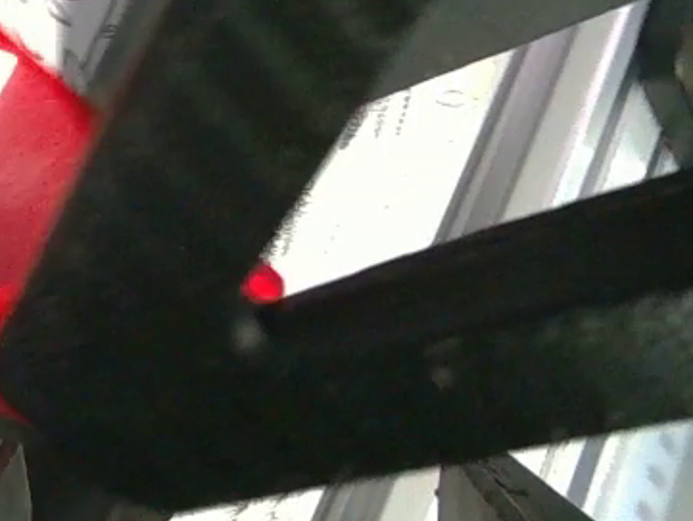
Pixel 95,4 nearer to the lens than pixel 692,93? (Y/N)

Y

Pick the nearer of pixel 473,491 and pixel 640,479.

pixel 473,491

Judge whether pixel 89,185 lies more than 6 centimetres away from the camera. (Y/N)

N

please estimate depth for pixel 39,160
In cm, please.

about 9.2 centimetres

